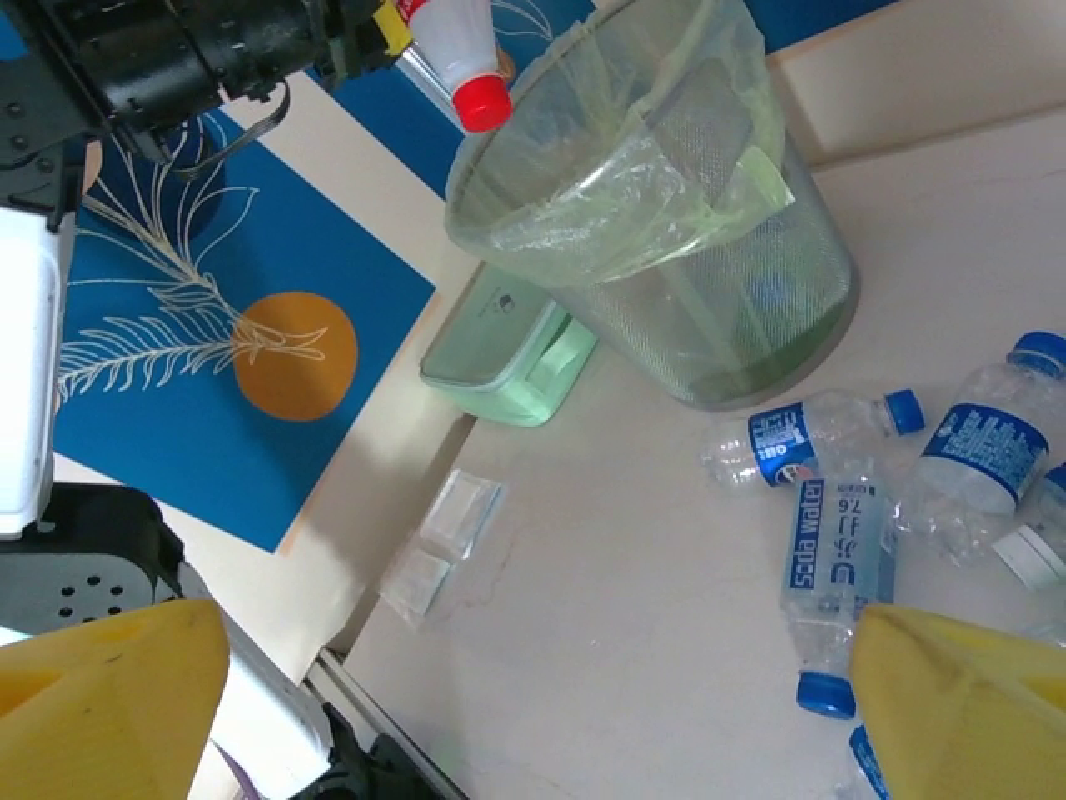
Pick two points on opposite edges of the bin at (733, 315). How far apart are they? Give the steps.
True span ≈ 35.5 cm
Opposite edges: (527, 72), (855, 302)
Span in the image = √((855 − 527)² + (302 − 72)²) = 401 px
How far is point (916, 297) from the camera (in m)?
0.53
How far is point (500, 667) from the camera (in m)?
0.62
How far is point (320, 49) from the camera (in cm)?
34.3
